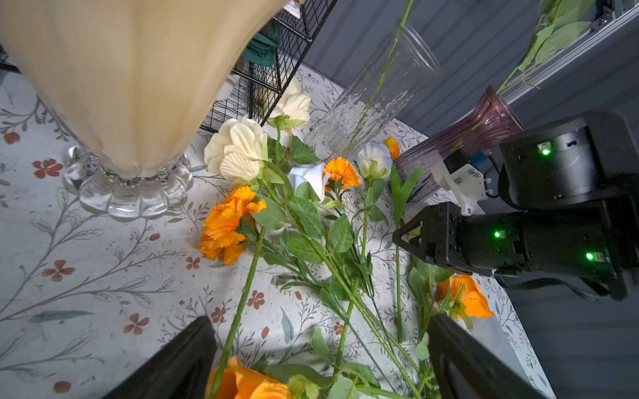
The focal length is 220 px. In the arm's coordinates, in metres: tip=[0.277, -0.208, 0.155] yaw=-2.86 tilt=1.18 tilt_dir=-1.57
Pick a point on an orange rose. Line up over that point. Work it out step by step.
Orange rose: at (242, 382)
Where the gripper would land: (228, 349)
Offset right in the picture ≈ -0.002 m
Offset up in the picture ≈ -0.020 m
Picture right, in the arm's axes = (cos(yaw), sin(yaw)) = (cos(-2.86), sin(-2.86)) = (-0.961, -0.278)
Picture up, in the arm's axes = (-sin(yaw), cos(yaw)) = (0.278, -0.961)
Move = offset right × picture right + offset up × picture up = -0.002 × (-0.961, -0.278) + (-0.020) × (0.278, -0.961) = (-0.004, 0.020) m
Target = tip + move = (0.277, -0.208) + (-0.004, 0.020) = (0.273, -0.188) m
Length of the move = √((-0.004)² + 0.020²) = 0.02040 m
Lined up already (within 0.02 m)? 0.02040 ≥ 0.02, so no
